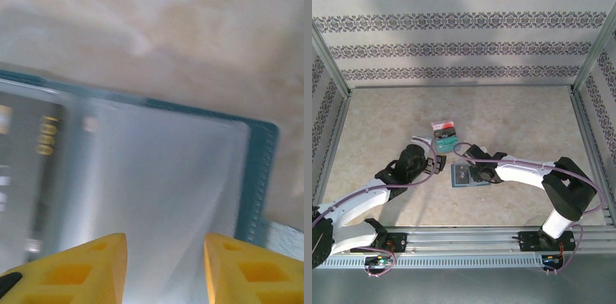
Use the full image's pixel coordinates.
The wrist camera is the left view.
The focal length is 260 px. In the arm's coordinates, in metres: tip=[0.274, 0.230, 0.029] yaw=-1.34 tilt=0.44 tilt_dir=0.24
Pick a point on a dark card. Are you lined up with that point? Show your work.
Dark card: at (0, 178)
Going straight down, the gripper lands at: (165, 234)
Error right in the image ≈ -0.065 m
Error up in the image ≈ 0.024 m
Image right, in the arm's axes = (cos(yaw), sin(yaw)) = (cos(-1.34), sin(-1.34)) = (0.229, -0.973)
Image up, in the arm's axes = (-sin(yaw), cos(yaw)) = (0.973, 0.229)
Move = error right · image right + error up · image up = -0.065 · (0.229, -0.973) + 0.024 · (0.973, 0.229) = (0.008, 0.069) m
New position = tip + move = (0.274, 0.230) + (0.008, 0.069) = (0.282, 0.299) m
Distance to move = √(0.008² + 0.069²) = 0.069 m
Lined up (within 0.02 m)? 0.069 ≥ 0.02, so no
